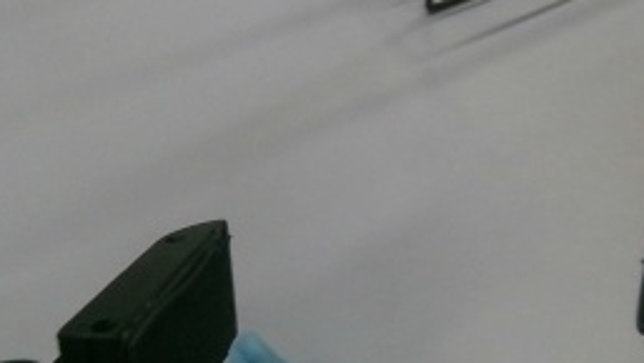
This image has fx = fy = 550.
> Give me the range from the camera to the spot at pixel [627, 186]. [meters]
0.214 meters.
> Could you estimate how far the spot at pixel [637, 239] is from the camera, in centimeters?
20.0 centimeters.
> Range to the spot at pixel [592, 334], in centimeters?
17.7 centimeters.
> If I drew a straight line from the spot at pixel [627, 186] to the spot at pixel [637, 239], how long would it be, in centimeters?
2.5 centimeters.
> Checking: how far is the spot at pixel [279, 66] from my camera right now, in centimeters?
24.9 centimeters.
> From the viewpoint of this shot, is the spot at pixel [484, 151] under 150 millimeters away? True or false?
False.
